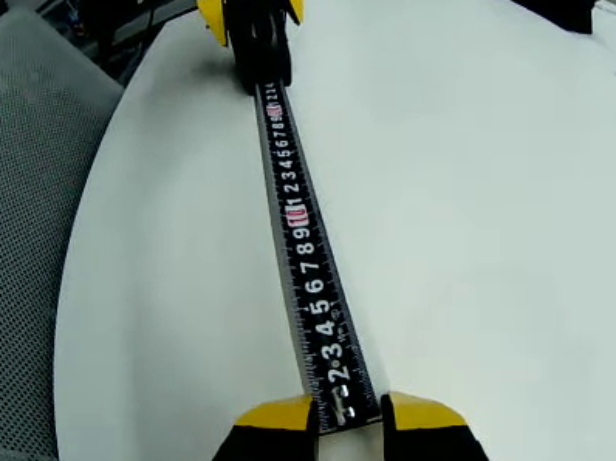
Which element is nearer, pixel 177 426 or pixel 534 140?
pixel 177 426

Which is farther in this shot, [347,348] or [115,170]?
[115,170]

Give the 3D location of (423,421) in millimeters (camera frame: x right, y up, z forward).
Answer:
(31, -53, 75)

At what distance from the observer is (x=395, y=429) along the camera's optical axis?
74mm

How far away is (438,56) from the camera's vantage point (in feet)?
0.836

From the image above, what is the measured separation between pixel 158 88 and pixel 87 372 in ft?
0.935

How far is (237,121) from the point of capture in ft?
0.780

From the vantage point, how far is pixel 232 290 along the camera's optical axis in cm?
15.9

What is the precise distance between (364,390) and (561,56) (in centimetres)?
39.2

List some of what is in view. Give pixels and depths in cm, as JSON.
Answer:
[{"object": "case", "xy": [265, 56], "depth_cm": 22.8}]

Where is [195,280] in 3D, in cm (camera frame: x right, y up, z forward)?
(-6.0, -2.6, 16.6)

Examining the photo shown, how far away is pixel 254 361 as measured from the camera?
0.137 meters

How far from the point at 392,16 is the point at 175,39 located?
309 millimetres

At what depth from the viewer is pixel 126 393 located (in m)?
0.136

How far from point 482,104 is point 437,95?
35mm

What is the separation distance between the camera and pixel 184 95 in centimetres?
28.3

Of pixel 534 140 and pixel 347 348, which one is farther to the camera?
pixel 534 140

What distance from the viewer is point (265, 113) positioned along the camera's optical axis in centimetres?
21.9
